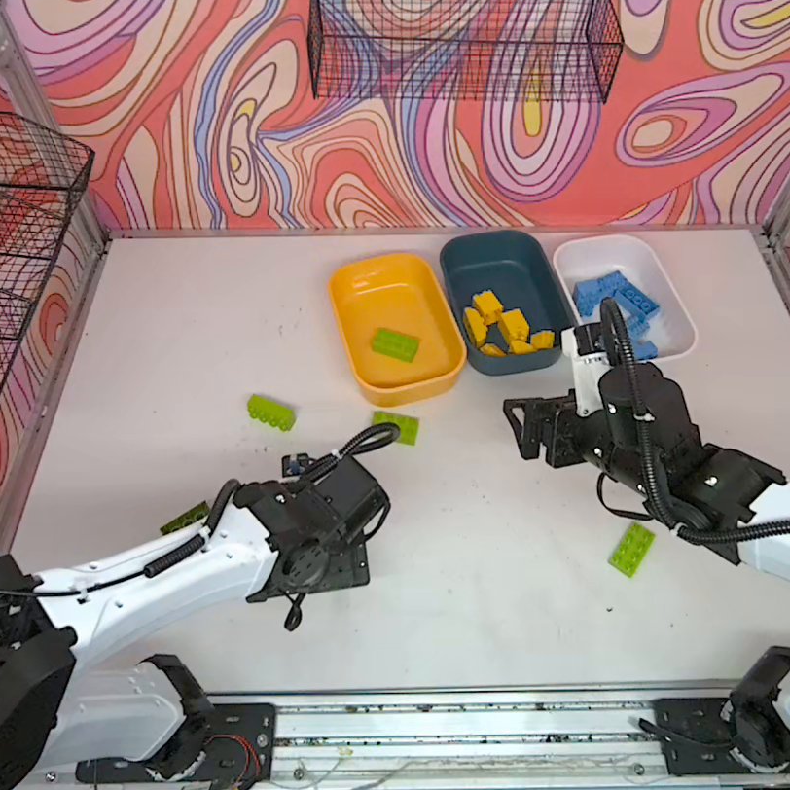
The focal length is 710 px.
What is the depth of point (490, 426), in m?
0.997
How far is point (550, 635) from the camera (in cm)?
82.4
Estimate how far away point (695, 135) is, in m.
1.160
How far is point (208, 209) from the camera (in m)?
1.255
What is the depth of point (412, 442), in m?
0.980
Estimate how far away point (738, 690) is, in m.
0.684
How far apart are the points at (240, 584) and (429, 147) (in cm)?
79.5
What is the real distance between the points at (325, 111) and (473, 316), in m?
0.396
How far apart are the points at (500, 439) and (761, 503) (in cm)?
44.6
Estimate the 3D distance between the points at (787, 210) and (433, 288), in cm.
65.7
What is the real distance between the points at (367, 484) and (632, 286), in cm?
64.4
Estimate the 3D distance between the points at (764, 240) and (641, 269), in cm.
29.3
